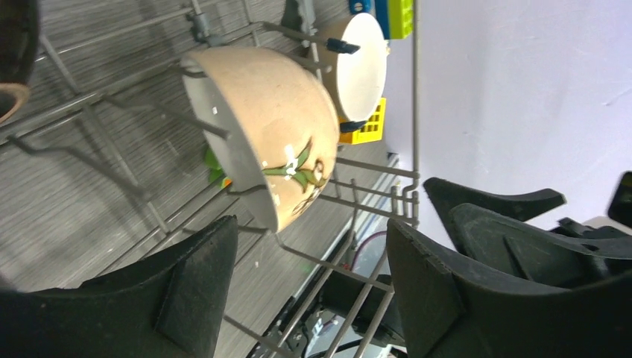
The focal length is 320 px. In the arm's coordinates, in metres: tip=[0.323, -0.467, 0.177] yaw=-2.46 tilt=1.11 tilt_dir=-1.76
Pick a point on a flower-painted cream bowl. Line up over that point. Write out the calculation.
Flower-painted cream bowl: at (257, 97)
Going straight down, the gripper lands at: (276, 211)
Offset right in the image ≈ -0.004 m
Offset up in the image ≈ 0.054 m
Image right, in the arm's axes = (cos(yaw), sin(yaw)) = (cos(-2.46), sin(-2.46)) = (-0.777, -0.630)
Image up, in the arm's axes = (-sin(yaw), cos(yaw)) = (0.630, -0.777)
Move = offset right · image right + offset up · image up = -0.004 · (-0.777, -0.630) + 0.054 · (0.630, -0.777) = (0.037, -0.039) m
Target = tip + move = (0.323, -0.467) + (0.037, -0.039) = (0.360, -0.506) m
Distance to move = √(0.037² + (-0.039)²) = 0.054 m
Already lined up (within 0.02 m)? 0.054 ≥ 0.02, so no
